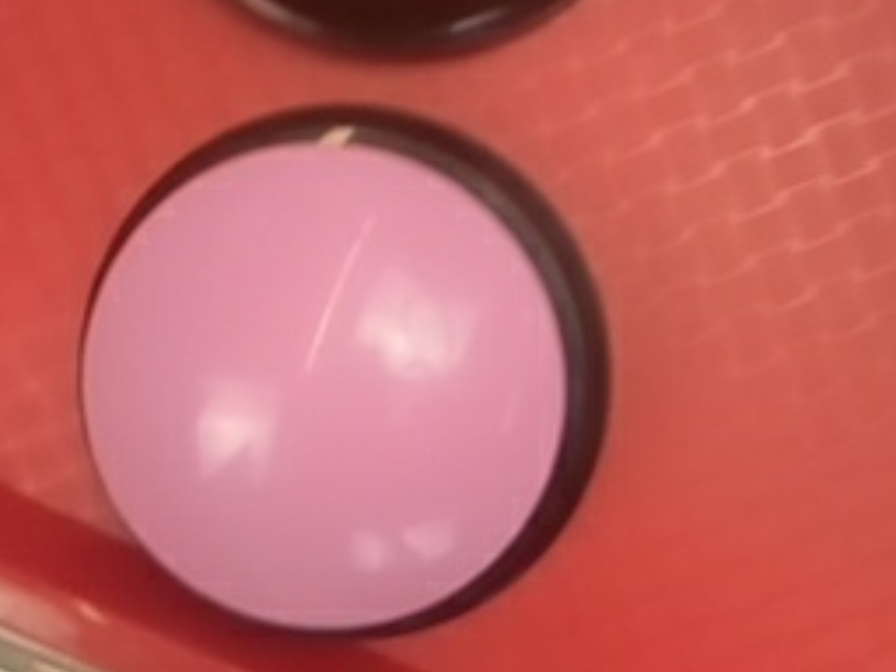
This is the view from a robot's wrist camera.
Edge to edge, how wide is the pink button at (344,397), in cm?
It measures about 7.5 centimeters.
